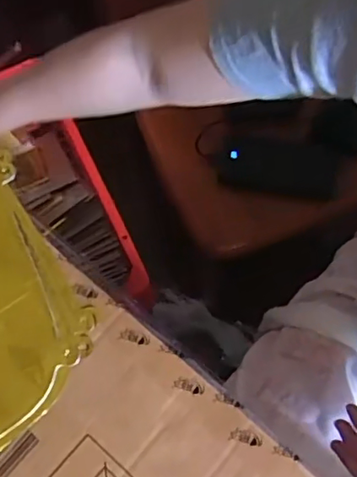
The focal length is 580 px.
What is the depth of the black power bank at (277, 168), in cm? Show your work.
Edge pixels: (212, 157), (337, 176)
Physical size ≈ 17.6 cm
Apparent size = √((337 - 212)² + (176 - 157)²) = 126 px
Distance = focal length · physical size / apparent size = 580 · 17.6 / 126 = 81.0 cm
